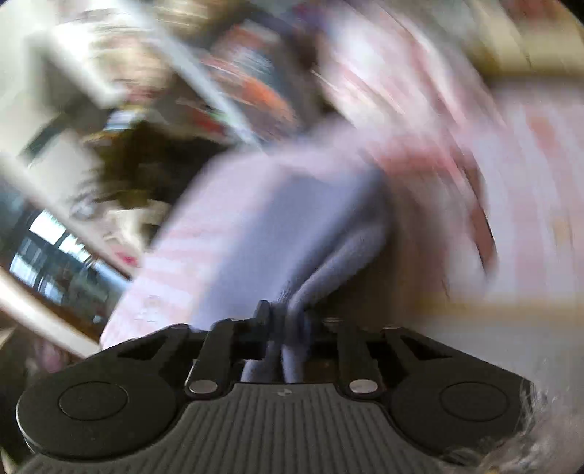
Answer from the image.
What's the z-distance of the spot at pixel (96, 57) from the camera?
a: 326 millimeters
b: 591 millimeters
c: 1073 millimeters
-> b
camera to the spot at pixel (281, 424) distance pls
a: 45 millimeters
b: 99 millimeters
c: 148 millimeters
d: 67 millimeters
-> a
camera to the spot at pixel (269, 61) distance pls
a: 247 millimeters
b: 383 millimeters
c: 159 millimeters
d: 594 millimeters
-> b
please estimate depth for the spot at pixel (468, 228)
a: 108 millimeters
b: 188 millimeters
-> b
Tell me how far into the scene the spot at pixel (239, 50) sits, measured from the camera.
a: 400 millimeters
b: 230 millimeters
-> a
